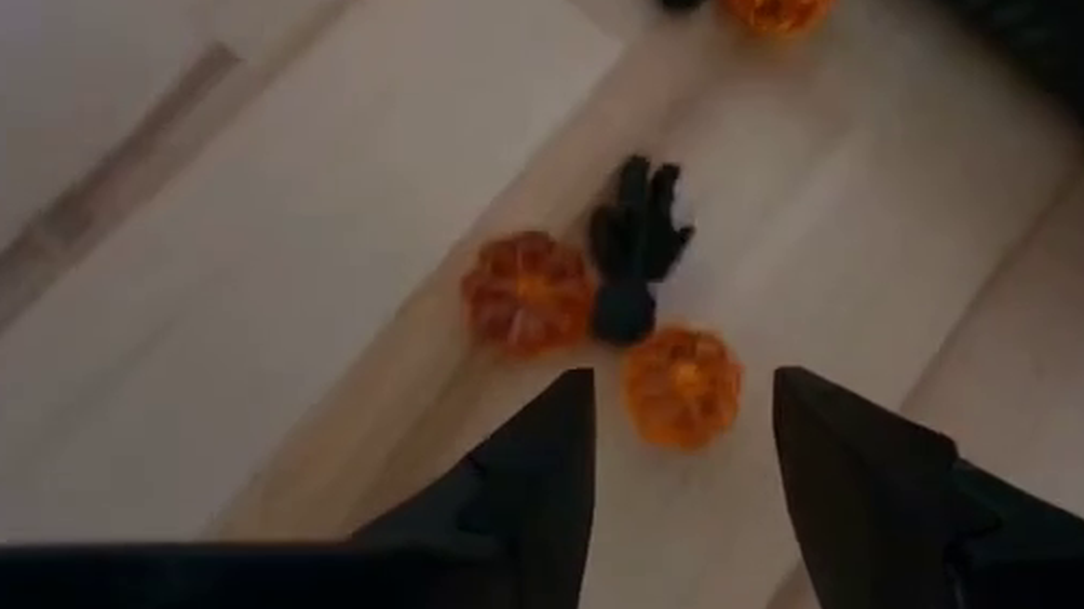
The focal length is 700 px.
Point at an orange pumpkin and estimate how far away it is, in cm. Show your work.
Position in the image: (683, 383)
Edge pixels: (681, 327), (681, 450)
Apparent size = 450 - 327 = 123 px
Real size ≈ 2.3 cm
Distance from the camera = focal length * real size / apparent size = 700 * 2.3 / 123 = 13.1 cm
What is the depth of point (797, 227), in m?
0.148
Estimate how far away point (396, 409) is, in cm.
12.7
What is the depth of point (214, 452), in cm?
11.9
